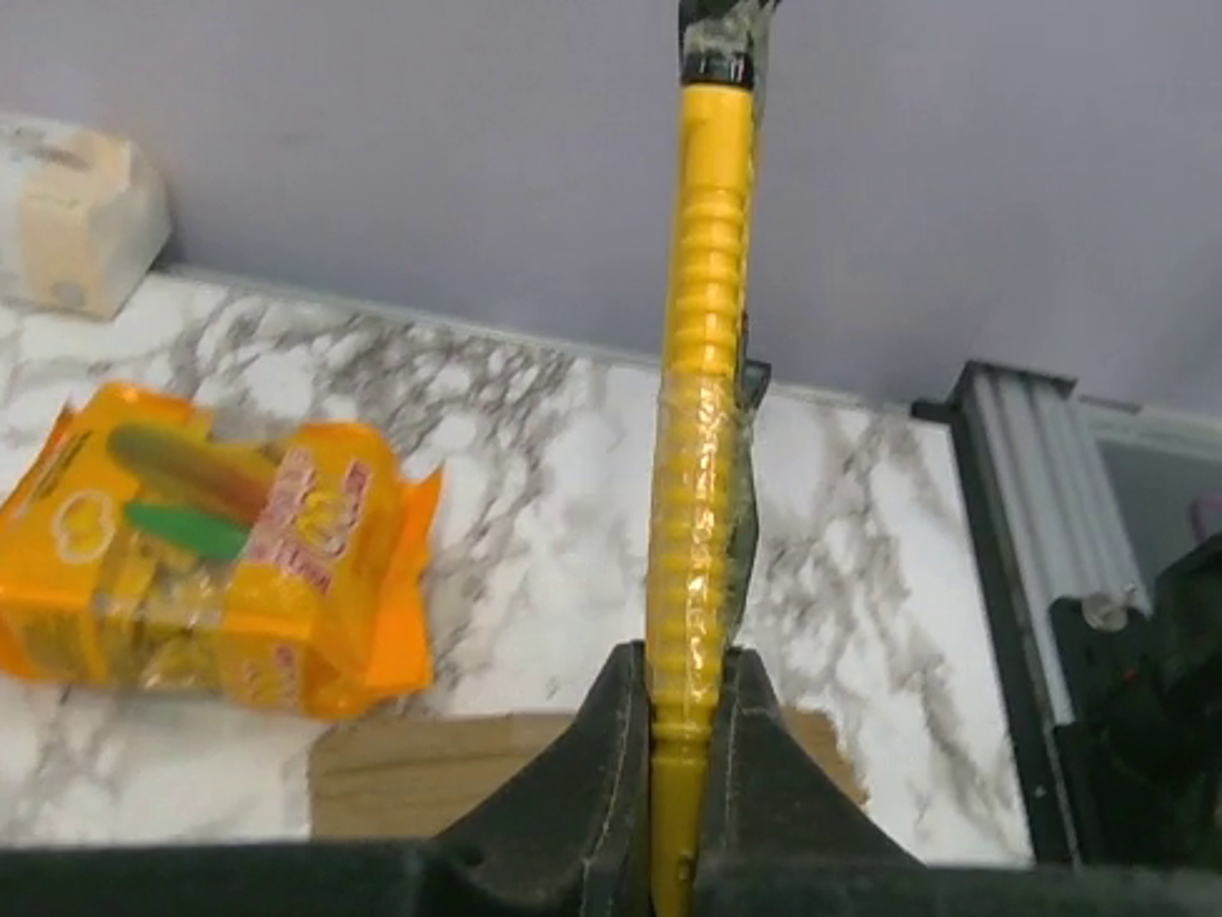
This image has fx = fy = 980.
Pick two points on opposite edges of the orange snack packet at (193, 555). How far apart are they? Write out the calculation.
Physical span ≈ 13.1 cm
Edge pixels: (176, 690), (212, 412)
Span in the image = √((212 - 176)² + (690 - 412)²) = 280 px
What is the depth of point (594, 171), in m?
0.609
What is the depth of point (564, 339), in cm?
67.7
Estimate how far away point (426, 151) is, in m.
0.595
